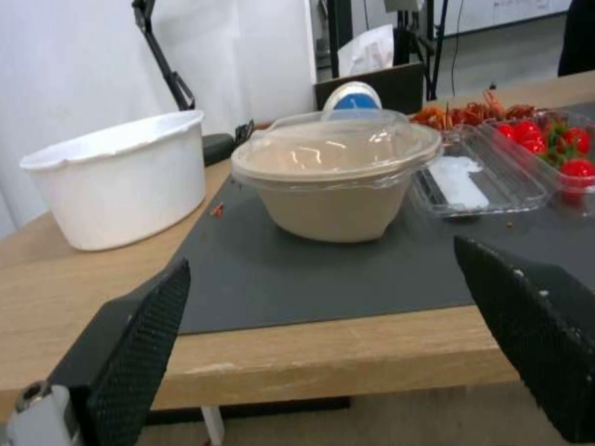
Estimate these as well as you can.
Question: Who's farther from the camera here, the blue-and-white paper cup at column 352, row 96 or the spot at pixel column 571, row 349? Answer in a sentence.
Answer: It would be the blue-and-white paper cup at column 352, row 96.

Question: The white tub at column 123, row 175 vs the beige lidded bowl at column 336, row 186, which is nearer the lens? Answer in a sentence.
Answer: Pretty sure it's the beige lidded bowl.

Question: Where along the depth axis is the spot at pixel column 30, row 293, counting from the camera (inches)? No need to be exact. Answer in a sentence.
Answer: I'd estimate 13 in.

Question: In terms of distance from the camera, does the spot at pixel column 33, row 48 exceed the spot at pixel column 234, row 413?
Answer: No

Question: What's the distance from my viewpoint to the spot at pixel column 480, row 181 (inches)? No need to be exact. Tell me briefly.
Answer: Roughly 13 in from the viewpoint.

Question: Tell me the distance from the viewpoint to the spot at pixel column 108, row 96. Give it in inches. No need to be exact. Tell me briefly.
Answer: Roughly 31 in.

